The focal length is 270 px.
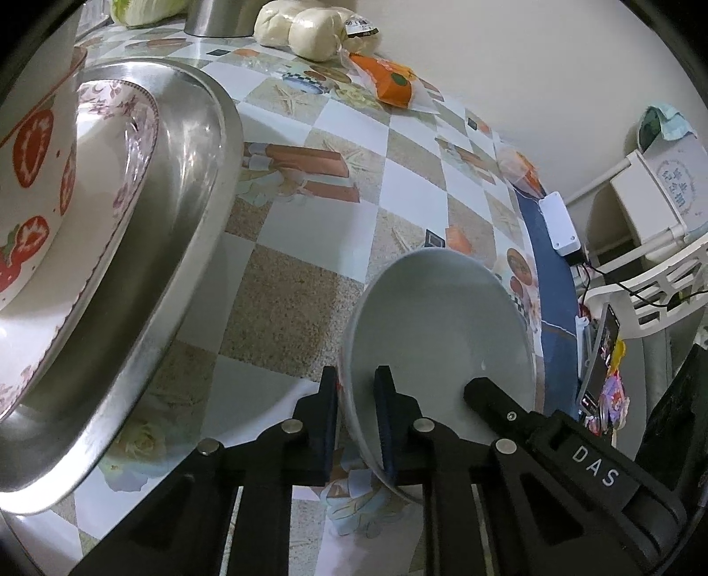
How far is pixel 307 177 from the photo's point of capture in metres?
0.166

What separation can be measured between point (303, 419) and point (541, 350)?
0.884ft

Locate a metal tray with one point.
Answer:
[190, 186]

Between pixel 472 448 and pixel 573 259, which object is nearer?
pixel 472 448

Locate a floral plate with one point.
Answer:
[110, 186]

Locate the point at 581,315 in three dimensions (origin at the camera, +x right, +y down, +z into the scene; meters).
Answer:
(0.399, 0.019, 0.349)

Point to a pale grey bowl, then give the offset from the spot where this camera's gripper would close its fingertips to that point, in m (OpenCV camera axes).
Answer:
(437, 319), offset (0.050, -0.026, 0.024)

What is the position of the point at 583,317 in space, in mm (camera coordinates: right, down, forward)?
(378, 21, 326)

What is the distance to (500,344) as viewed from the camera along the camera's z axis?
0.518 feet

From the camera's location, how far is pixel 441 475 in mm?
56

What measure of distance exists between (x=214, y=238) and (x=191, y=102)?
0.092m

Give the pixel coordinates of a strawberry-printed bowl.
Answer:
(31,146)

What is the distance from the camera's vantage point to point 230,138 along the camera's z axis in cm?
8.1

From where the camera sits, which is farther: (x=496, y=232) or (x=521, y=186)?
(x=521, y=186)

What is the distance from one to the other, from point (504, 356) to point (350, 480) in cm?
12.2

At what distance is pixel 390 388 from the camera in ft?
0.334

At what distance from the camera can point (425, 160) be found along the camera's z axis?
238mm

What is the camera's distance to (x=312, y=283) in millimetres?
145

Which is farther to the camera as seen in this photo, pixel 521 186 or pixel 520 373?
pixel 521 186

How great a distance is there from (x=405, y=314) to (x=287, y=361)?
0.066 metres

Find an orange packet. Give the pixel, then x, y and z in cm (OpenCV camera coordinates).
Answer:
[390,79], at (4.1, -24.6, 22.0)

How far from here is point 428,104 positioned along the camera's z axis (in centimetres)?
25.7
